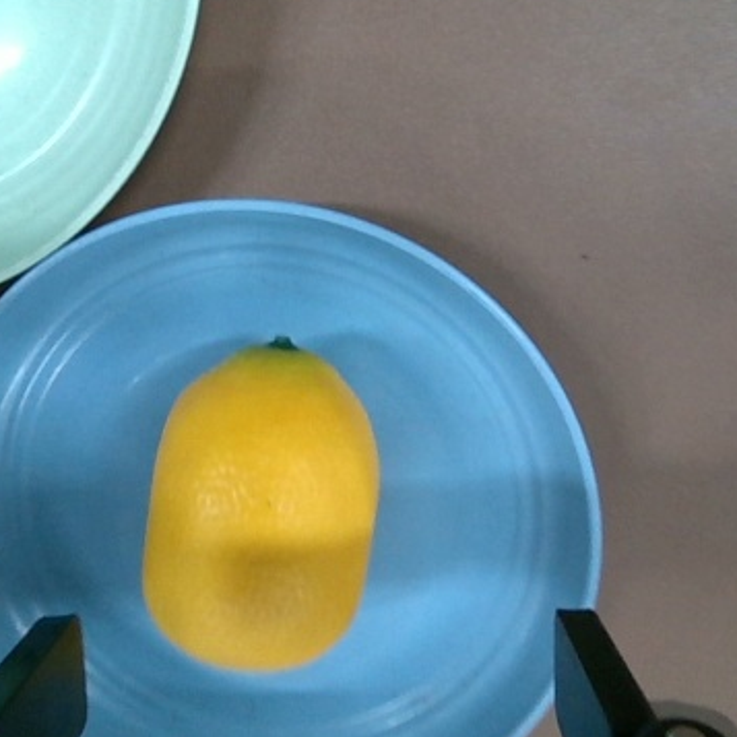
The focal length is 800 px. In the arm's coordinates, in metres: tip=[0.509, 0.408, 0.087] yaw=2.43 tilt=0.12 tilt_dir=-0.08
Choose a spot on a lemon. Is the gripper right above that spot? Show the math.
Lemon: pixel (261, 506)
Going straight down, the gripper lands at: (338, 559)
Gap right in the picture ≈ -0.017 m
Gap up in the picture ≈ 0.015 m
Picture right, in the arm's axes = (cos(yaw), sin(yaw)) = (cos(2.43), sin(2.43)) = (-0.757, 0.653)
Picture up, in the arm's axes = (-sin(yaw), cos(yaw)) = (-0.653, -0.757)
Move = gap right × picture right + gap up × picture up = -0.017 × (-0.757, 0.653) + 0.015 × (-0.653, -0.757) = (0.003, -0.022) m
Goal = tip + move = (0.509, 0.408) + (0.003, -0.022) = (0.512, 0.386) m
Distance to move = √(0.003² + (-0.022)²) = 0.022 m
Lined up (within 0.02 m)? 0.022 ≥ 0.02, so no
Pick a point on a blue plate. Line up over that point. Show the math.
Blue plate: pixel (492, 459)
Going straight down, the gripper lands at: (338, 559)
Gap right in the picture ≈ 0.040 m
Gap up in the picture ≈ 0.009 m
Picture right, in the arm's axes = (cos(yaw), sin(yaw)) = (cos(2.43), sin(2.43)) = (-0.757, 0.653)
Picture up, in the arm's axes = (-sin(yaw), cos(yaw)) = (-0.653, -0.757)
Move = gap right × picture right + gap up × picture up = 0.040 × (-0.757, 0.653) + 0.009 × (-0.653, -0.757) = (-0.036, 0.019) m
Goal = tip + move = (0.509, 0.408) + (-0.036, 0.019) = (0.473, 0.427) m
Distance to move = √((-0.036)² + 0.019²) = 0.041 m
Lined up already (within 0.02 m)? 0.041 ≥ 0.02, so no
